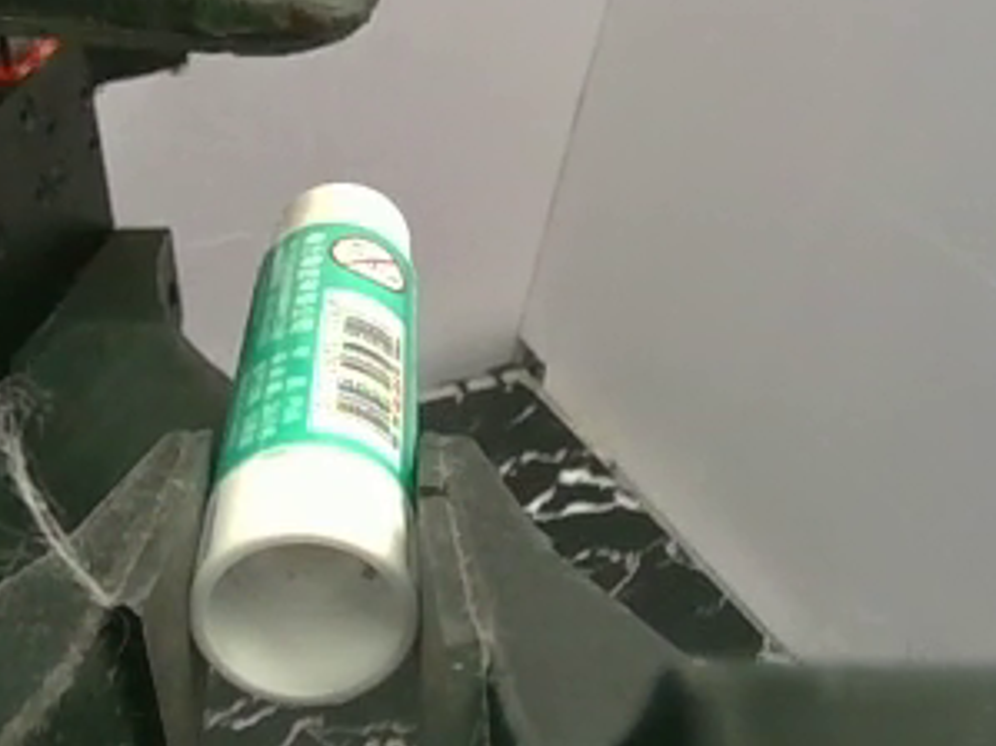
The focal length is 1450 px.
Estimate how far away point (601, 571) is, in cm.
81.5
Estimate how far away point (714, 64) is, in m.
0.814
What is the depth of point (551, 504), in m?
0.855
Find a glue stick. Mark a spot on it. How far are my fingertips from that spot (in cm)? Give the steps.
Where the fingertips would meet: at (312, 466), depth ≈ 14.9 cm
Glue stick: at (301, 587), depth ≈ 12.0 cm
Forward = object depth - fingertip depth = 12.0 - 14.9 = -2.9 cm
Right of the fingertips ≈ 0.1 cm
Down from the fingertips ≈ 0.7 cm
Total distance = sqrt(forward^2 + right^2 + down^2) = sqrt((-2.9)^2 + 0.1^2 + 0.7^2) = 3.0 cm
